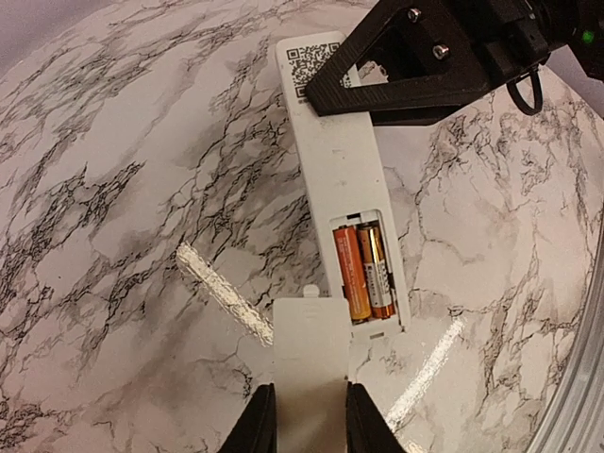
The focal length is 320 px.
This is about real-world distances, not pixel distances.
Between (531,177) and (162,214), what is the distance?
13.48 inches

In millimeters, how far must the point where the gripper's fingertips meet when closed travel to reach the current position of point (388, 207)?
85

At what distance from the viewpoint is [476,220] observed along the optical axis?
0.240m

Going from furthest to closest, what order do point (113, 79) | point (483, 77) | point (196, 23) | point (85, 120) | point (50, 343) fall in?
point (196, 23) → point (113, 79) → point (85, 120) → point (50, 343) → point (483, 77)

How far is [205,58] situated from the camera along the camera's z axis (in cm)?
28.0

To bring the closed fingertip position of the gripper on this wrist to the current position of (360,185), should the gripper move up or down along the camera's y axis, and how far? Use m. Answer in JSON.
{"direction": "up", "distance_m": 0.074}

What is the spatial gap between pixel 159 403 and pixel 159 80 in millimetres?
278

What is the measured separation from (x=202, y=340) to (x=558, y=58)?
2.083 ft

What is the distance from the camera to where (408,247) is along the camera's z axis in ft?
0.734

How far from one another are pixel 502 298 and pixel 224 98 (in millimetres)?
288

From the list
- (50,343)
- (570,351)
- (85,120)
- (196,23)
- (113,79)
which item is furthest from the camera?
(196,23)

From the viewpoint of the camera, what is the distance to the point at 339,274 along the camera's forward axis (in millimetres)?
139

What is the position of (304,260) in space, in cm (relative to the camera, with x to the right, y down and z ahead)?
(-0.2, 1.9, 21.2)

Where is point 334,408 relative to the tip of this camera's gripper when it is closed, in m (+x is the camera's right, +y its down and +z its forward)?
(0.007, 0.002, -0.002)

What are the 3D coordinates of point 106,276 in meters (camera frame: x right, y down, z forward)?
(-0.141, 0.030, 0.191)

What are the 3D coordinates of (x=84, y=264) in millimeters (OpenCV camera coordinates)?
(-162, 23, 192)

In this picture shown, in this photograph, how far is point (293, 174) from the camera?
0.776ft

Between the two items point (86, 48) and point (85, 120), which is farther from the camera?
point (86, 48)

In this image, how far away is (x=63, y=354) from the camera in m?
0.166

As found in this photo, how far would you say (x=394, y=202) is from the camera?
23.7 centimetres

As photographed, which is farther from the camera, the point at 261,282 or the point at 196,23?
the point at 196,23

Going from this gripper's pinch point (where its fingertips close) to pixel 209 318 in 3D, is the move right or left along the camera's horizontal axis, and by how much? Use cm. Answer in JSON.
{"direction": "left", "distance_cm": 6.3}

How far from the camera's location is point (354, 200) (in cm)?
13.5

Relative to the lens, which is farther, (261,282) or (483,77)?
(261,282)

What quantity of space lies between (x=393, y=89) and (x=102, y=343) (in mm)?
225

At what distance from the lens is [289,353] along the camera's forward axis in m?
0.097

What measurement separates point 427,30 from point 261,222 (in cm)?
15.8
